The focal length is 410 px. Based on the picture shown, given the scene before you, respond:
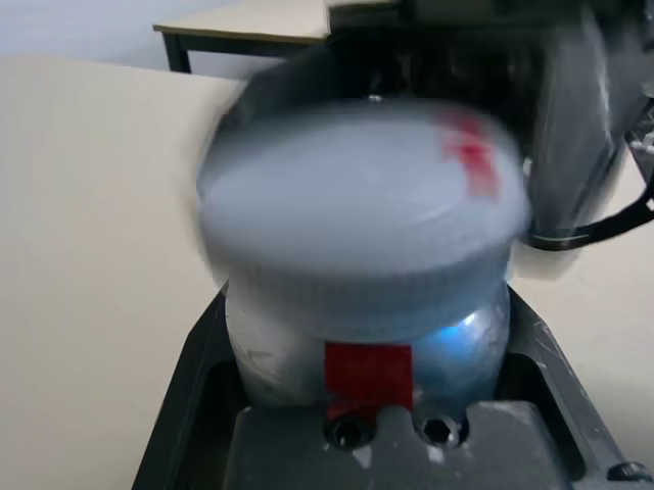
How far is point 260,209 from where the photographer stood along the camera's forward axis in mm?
66

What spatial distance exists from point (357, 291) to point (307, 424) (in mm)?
22

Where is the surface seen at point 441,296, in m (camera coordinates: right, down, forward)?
(0.018, 0.008, 0.064)

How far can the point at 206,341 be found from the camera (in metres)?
0.09

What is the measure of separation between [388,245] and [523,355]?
0.126ft

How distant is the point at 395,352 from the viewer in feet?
0.22

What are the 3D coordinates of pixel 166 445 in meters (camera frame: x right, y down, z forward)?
(-0.027, 0.033, 0.067)

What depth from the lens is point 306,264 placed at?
62 mm

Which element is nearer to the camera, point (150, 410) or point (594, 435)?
point (594, 435)

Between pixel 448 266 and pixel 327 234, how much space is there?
1.9 cm

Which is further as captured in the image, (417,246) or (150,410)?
(150,410)

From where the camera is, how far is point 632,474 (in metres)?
0.06

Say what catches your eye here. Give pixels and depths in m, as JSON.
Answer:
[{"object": "bottle", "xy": [368, 348], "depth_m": 0.066}]

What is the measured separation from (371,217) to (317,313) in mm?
18

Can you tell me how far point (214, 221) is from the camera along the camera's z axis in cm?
6.8

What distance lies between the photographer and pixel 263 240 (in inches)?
2.53

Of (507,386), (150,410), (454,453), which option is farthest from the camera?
(150,410)

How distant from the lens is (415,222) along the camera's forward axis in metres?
0.06
